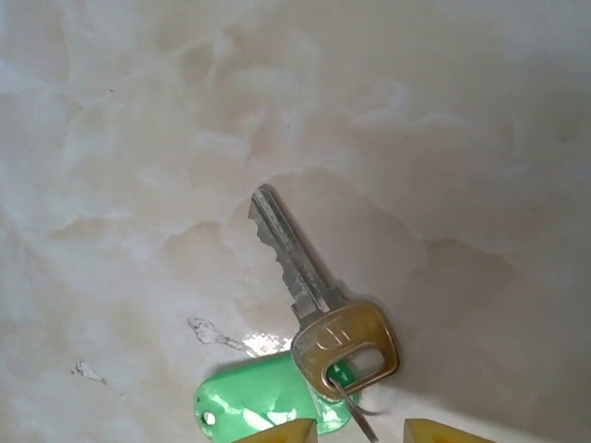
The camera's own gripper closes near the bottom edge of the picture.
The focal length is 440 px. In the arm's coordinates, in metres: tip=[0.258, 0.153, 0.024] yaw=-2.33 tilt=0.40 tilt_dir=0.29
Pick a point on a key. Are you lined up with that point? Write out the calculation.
Key: pixel (339, 329)
Where the gripper would land: (383, 401)
Gap right in the image: about -0.009 m
Gap up in the image: about 0.019 m
Image right, in the arm's axes = (cos(yaw), sin(yaw)) = (cos(-2.33), sin(-2.33)) = (-0.688, -0.725)
Image up, in the arm's axes = (-sin(yaw), cos(yaw)) = (0.725, -0.688)
Move = gap right * image right + gap up * image up = -0.009 * (-0.688, -0.725) + 0.019 * (0.725, -0.688) = (0.020, -0.007) m
Goal = tip + move = (0.258, 0.153) + (0.020, -0.007) = (0.278, 0.146) m
Length of the move = sqrt(0.020^2 + (-0.007)^2) = 0.021 m
Lined up (within 0.02 m)? 0.021 >= 0.02, so no
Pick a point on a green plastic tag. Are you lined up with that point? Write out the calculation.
Green plastic tag: pixel (264, 394)
Where the gripper would land: (383, 401)
Gap right in the image: about -0.031 m
Gap up in the image: about -0.002 m
Image right, in the arm's axes = (cos(yaw), sin(yaw)) = (cos(-2.33), sin(-2.33)) = (-0.688, -0.725)
Image up, in the arm's axes = (-sin(yaw), cos(yaw)) = (0.725, -0.688)
Move = gap right * image right + gap up * image up = -0.031 * (-0.688, -0.725) + (-0.002) * (0.725, -0.688) = (0.020, 0.024) m
Goal = tip + move = (0.258, 0.153) + (0.020, 0.024) = (0.278, 0.177) m
Length of the move = sqrt(0.020^2 + 0.024^2) = 0.031 m
Lined up (within 0.02 m)? 0.031 >= 0.02, so no
